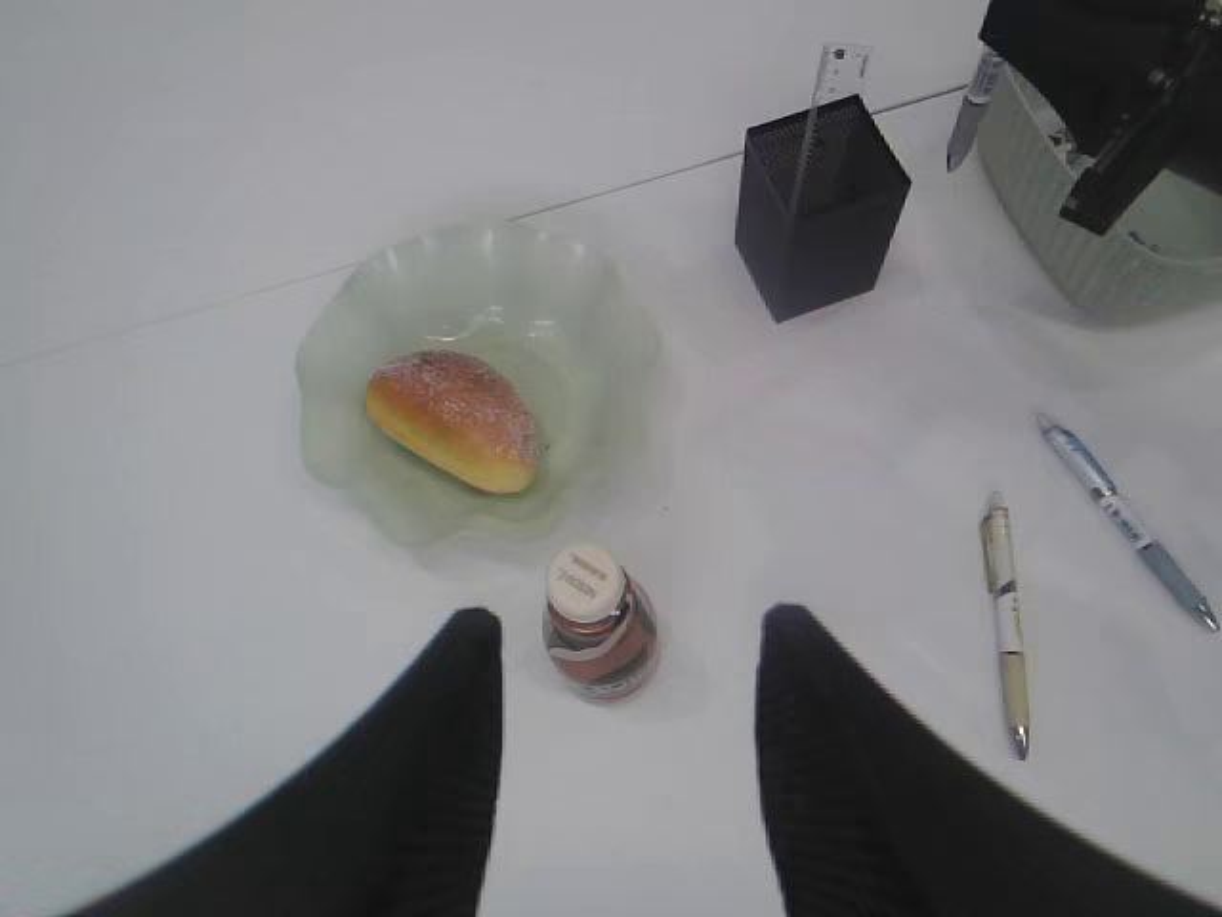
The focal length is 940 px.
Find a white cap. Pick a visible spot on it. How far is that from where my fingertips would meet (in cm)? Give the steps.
Where the fingertips would meet: at (629, 675), depth ≈ 12.0 cm
White cap: at (587, 581), depth ≈ 38.4 cm
Forward = object depth - fingertip depth = 38.4 - 12.0 = 26.4 cm
Right of the fingertips ≈ -1.2 cm
Down from the fingertips ≈ 3.1 cm
Distance = sqrt(forward^2 + right^2 + down^2) = sqrt(26.4^2 + (-1.2)^2 + 3.1^2) = 26.6 cm
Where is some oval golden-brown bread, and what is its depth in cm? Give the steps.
Location: (440, 402)
Edge pixels: (382, 367), (538, 461)
Size in pixels = sqrt((538 - 382)^2 + (461 - 367)^2) = 182 px
True size ≈ 10.8 cm
Depth = focal length * true size / size in pixels = 940 * 10.8 / 182 = 55.8 cm
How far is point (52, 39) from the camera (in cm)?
77.2
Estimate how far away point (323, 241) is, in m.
0.67
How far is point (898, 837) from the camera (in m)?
0.07
